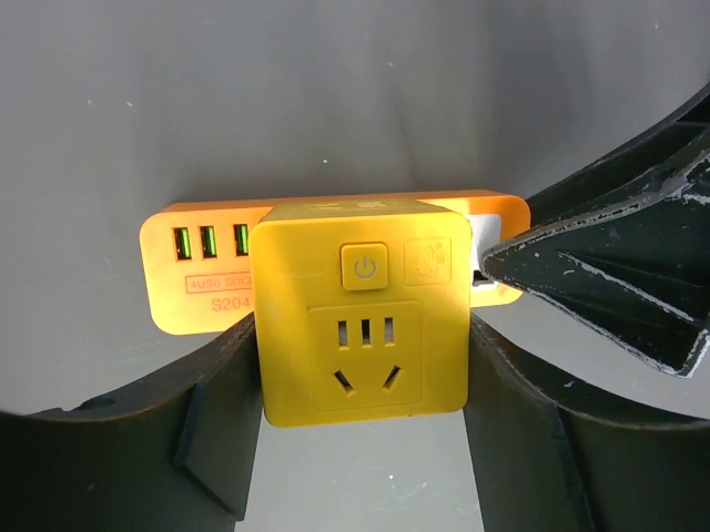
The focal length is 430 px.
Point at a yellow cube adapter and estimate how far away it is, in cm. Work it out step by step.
Position in the image: (363, 282)
Endpoints: (256, 317), (469, 304)
Size in the image = √((469 − 256)² + (317 − 304)²) = 213 px
Physical size ≈ 5.8 cm
Depth = focal length × physical size / size in the image = 430 × 5.8 / 213 = 11.7 cm
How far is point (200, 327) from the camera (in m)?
0.17
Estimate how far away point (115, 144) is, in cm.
17.9
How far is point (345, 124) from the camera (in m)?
0.19
